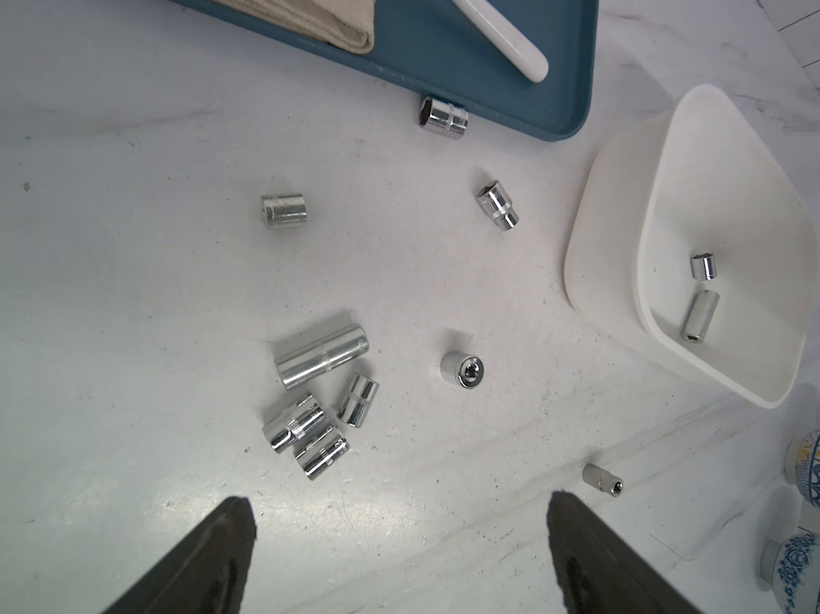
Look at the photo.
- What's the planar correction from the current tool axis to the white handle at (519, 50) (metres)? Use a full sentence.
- In the tool frame, pointing the fingers straight at the white handle at (519, 50) calls for a shift of 0.085 m right and 0.126 m up.
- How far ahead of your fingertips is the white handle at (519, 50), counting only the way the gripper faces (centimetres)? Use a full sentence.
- The along-axis distance from the fingertips to the white handle at (519, 50) works out to 20.4 cm.
